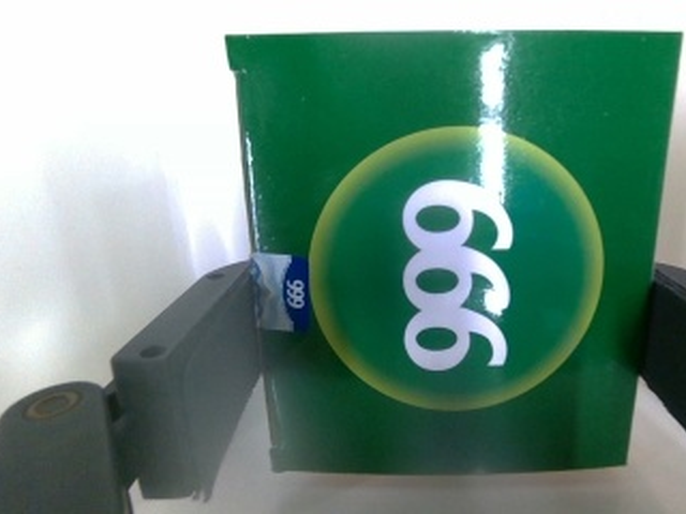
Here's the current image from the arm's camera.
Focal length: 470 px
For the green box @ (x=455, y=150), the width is 68 mm.
